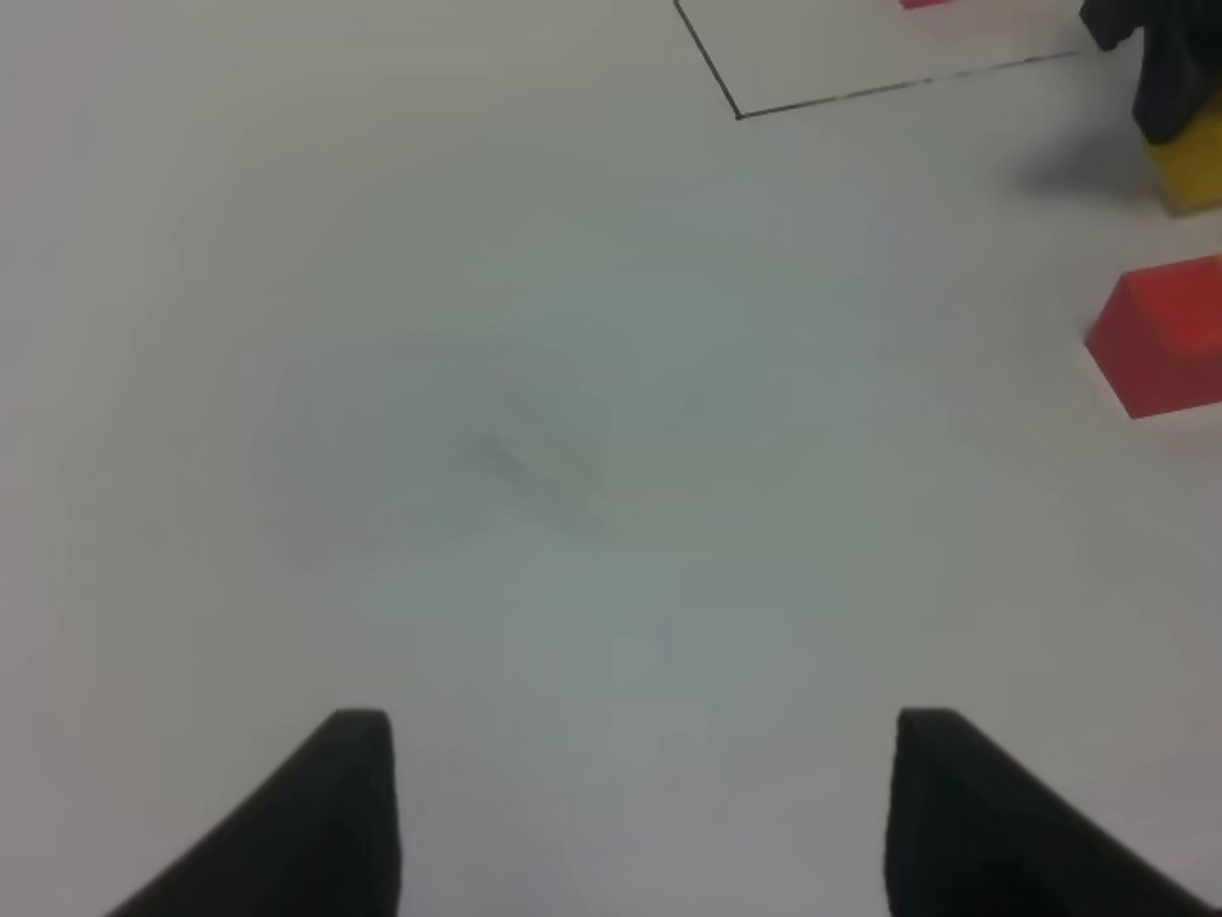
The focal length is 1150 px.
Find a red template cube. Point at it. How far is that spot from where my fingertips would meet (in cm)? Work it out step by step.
Where the fingertips would meet: pixel (653, 748), depth ≈ 12.4 cm
Red template cube: pixel (1156, 335), depth ≈ 41.6 cm
Forward = object depth − fingertip depth = 41.6 − 12.4 = 29.2 cm
Right of the fingertips ≈ 18.7 cm
Down from the fingertips ≈ -7.7 cm
Straight-line distance = √(forward² + right² + down²) = √(29.2² + 18.7² + (-7.7)²) = 35.5 cm
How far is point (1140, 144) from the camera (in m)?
0.53
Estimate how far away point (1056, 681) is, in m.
0.38
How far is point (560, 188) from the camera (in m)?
0.51
